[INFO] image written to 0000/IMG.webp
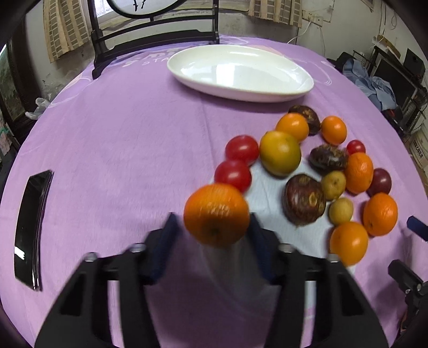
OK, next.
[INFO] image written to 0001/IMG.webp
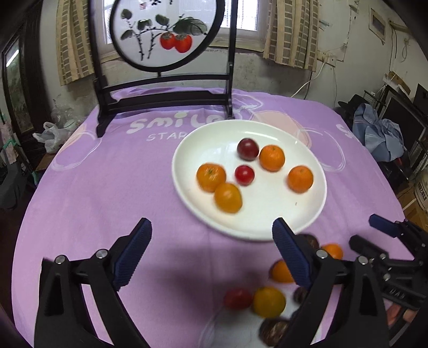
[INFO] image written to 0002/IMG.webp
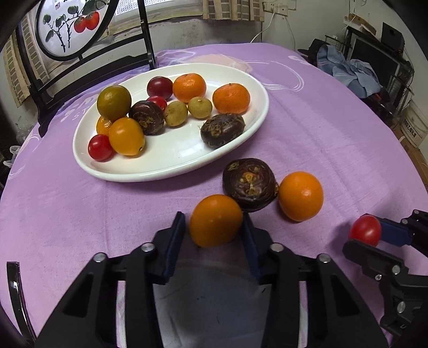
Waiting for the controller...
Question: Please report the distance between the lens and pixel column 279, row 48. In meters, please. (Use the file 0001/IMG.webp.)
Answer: 0.562 meters

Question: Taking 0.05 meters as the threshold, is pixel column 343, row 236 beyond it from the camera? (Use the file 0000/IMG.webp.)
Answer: yep

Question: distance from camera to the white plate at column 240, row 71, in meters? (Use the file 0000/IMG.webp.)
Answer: 0.255 meters

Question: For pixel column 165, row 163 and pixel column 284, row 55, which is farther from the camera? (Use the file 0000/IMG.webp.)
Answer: pixel column 284, row 55

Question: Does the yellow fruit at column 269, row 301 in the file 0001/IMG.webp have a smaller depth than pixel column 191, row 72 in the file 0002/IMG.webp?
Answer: yep

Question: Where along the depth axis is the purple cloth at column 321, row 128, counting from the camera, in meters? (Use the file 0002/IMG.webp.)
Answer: 0.174 meters

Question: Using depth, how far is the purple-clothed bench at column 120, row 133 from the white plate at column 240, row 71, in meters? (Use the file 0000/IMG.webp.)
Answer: 0.232 meters

